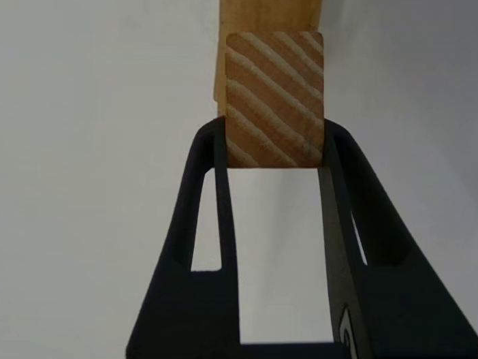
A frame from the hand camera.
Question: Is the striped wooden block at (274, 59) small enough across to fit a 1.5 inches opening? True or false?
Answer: True

